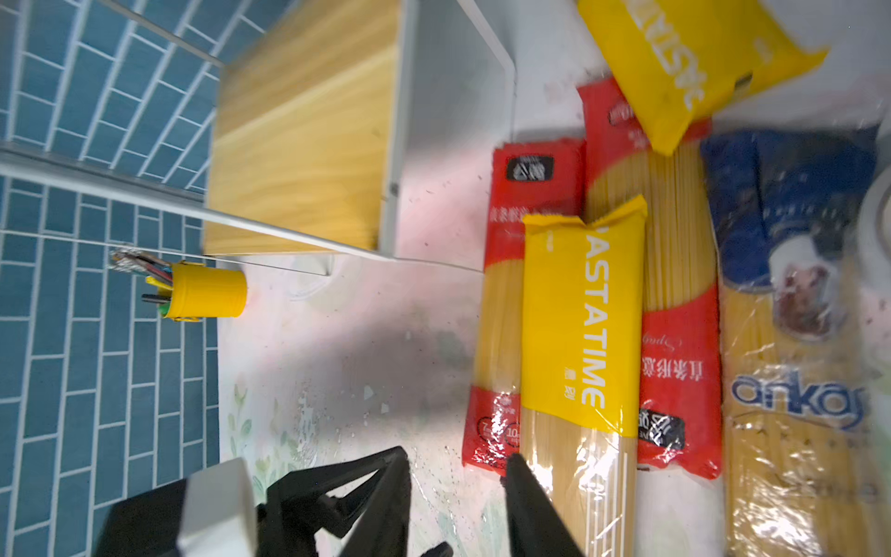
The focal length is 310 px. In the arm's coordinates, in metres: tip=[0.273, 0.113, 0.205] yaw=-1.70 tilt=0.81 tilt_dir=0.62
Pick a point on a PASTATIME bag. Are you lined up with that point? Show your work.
PASTATIME bag: pixel (578, 328)
Going straight down, the gripper lands at: (581, 379)
Gap right in the picture ≈ -0.001 m
Gap up in the picture ≈ 0.035 m
Picture right, in the arm's axes = (cos(yaw), sin(yaw)) = (cos(-1.70), sin(-1.70)) = (-0.129, -0.992)
Picture up, in the arm's axes = (-sin(yaw), cos(yaw)) = (0.992, -0.129)
Move = gap right · picture right + gap up · picture up = -0.001 · (-0.129, -0.992) + 0.035 · (0.992, -0.129) = (0.035, -0.004) m
Target = tip + move = (0.273, 0.113) + (0.035, -0.004) = (0.308, 0.109) m
Length of the move = √(0.035² + (-0.004)²) = 0.035 m
Lined up (within 0.02 m)? 0.035 ≥ 0.02, so no
